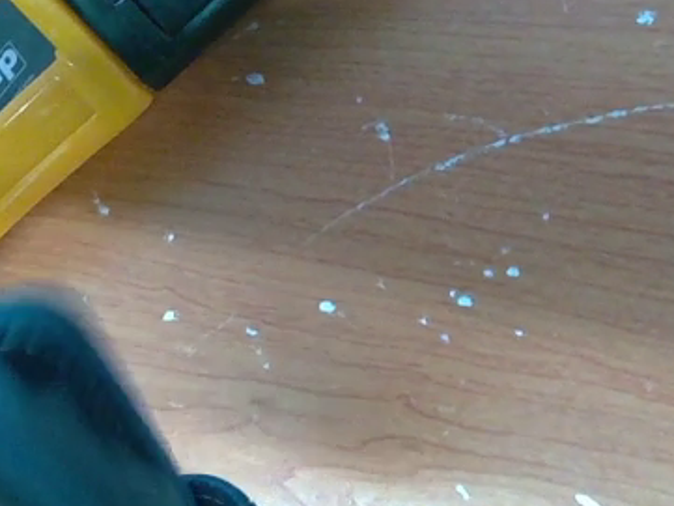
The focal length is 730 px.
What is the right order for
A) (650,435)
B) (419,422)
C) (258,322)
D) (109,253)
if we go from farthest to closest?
(109,253) → (258,322) → (419,422) → (650,435)

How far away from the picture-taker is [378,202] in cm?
22.6

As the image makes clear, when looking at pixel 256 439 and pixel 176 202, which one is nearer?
pixel 256 439

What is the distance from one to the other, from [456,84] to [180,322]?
11.5 cm

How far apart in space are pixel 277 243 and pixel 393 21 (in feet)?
0.249

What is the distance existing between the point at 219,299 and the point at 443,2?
0.372 ft

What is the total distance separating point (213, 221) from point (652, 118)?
0.131 metres

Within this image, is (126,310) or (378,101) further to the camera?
(126,310)

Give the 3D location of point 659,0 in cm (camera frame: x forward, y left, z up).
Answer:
(20.7, -8.3, 6.5)

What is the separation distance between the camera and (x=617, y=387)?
196 millimetres

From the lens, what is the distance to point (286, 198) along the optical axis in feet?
0.777

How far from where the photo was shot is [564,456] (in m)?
0.198

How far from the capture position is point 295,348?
0.750ft

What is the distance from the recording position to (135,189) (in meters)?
0.258

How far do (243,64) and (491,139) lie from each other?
3.42 inches

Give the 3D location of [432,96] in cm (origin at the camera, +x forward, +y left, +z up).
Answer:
(22.5, -2.7, 4.5)

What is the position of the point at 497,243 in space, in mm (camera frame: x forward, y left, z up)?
(212, -44, 2)

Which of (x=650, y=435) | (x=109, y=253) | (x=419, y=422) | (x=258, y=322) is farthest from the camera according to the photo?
(x=109, y=253)

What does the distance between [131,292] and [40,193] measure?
0.151ft

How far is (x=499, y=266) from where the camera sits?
211 millimetres

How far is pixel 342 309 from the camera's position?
0.739 feet

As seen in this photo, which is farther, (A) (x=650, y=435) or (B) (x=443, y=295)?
(B) (x=443, y=295)

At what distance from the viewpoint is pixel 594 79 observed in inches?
8.26
